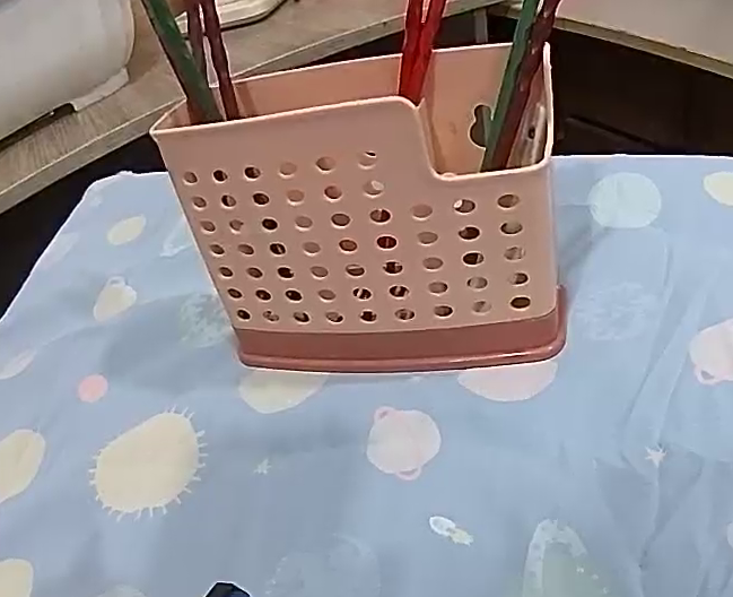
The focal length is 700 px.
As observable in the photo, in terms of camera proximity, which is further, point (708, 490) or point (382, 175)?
point (382, 175)

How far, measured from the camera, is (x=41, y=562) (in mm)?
317

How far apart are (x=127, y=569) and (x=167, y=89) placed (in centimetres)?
52.4

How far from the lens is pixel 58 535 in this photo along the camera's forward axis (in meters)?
0.33

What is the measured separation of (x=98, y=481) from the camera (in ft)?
1.15

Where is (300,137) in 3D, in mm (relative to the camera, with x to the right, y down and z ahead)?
(-30, -69, 297)

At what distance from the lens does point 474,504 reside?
284mm

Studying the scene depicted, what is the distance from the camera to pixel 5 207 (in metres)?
0.60

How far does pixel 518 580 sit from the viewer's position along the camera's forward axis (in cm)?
25.0

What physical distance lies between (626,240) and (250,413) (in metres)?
0.24

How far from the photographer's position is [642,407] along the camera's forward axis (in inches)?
11.71

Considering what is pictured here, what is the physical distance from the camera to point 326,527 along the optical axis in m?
0.29

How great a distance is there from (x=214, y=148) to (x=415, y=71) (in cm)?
10.0

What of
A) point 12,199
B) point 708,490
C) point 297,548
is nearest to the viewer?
point 708,490

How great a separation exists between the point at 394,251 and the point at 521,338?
0.08 m

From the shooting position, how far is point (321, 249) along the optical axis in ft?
1.10

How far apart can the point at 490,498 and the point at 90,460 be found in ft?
0.74

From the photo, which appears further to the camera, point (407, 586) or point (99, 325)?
point (99, 325)

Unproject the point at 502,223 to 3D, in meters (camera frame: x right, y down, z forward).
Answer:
(0.059, -0.034, 0.306)

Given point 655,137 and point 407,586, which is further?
point 655,137

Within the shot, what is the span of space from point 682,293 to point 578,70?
661mm

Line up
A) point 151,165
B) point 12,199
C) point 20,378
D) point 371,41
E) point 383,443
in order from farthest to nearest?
point 371,41, point 151,165, point 12,199, point 20,378, point 383,443

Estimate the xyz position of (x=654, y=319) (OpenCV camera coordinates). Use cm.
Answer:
(14.7, 0.9, 34.0)
